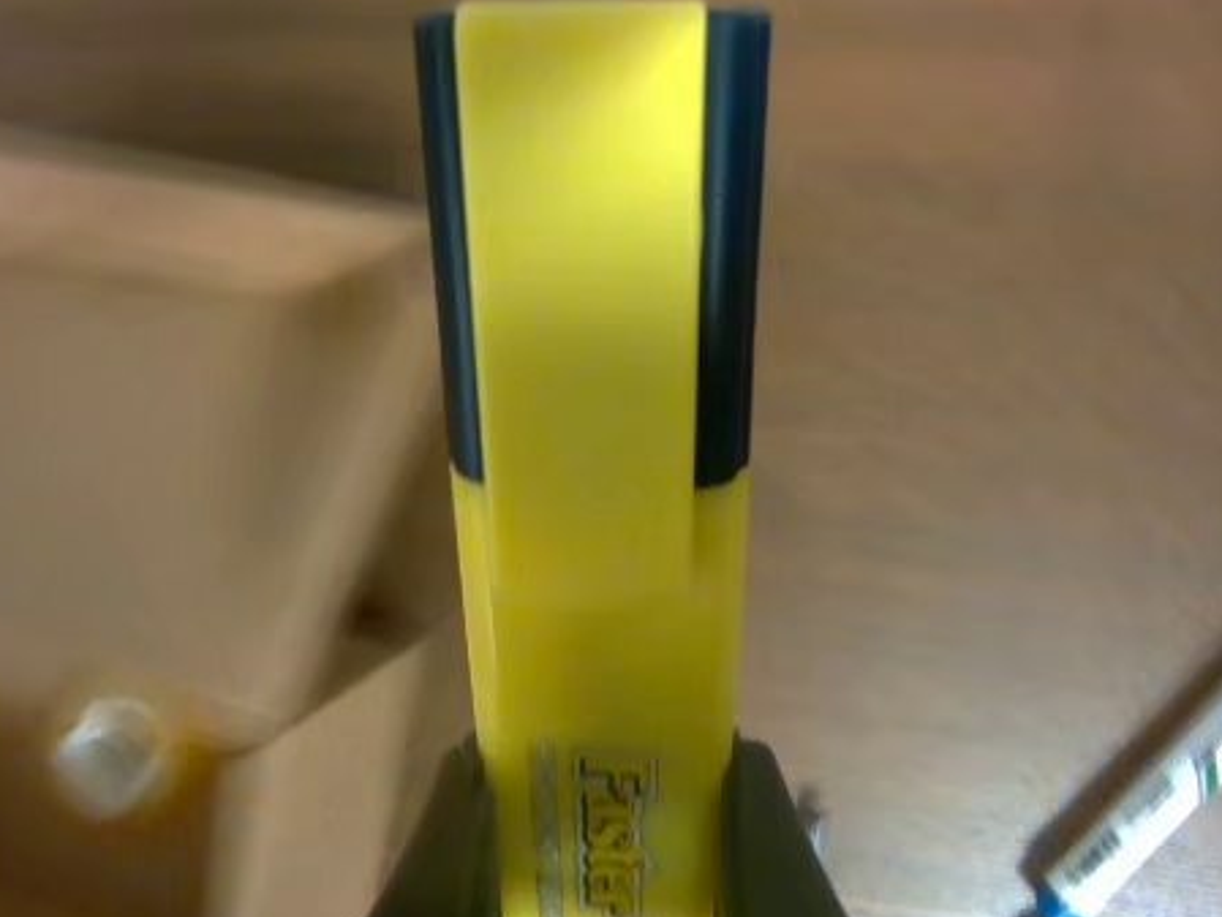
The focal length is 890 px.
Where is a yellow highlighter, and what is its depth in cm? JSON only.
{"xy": [597, 96], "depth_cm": 5.8}
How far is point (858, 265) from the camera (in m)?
0.29
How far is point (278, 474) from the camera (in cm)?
25.5
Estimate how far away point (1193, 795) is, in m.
0.28
